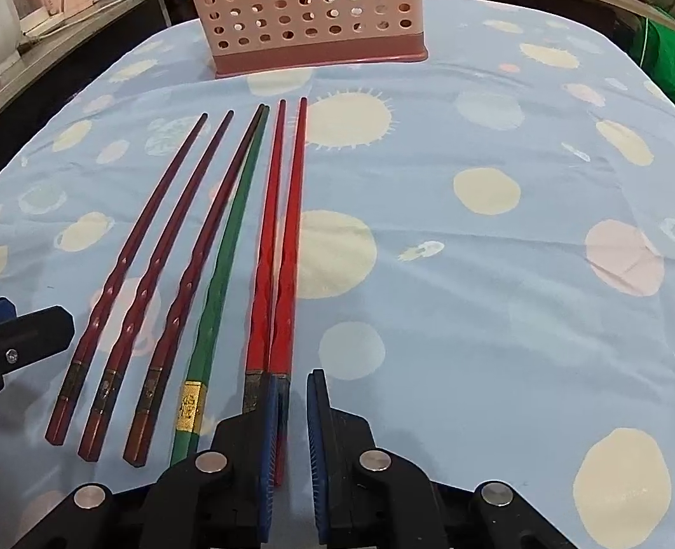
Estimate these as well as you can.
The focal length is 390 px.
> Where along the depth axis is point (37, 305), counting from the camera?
About 17.3 centimetres
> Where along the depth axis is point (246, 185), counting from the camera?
About 20.6 centimetres
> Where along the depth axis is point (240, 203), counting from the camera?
About 19.8 centimetres
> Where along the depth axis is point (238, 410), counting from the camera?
About 13.3 centimetres
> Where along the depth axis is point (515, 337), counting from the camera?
About 13.9 centimetres
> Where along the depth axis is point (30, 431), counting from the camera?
About 12.8 centimetres
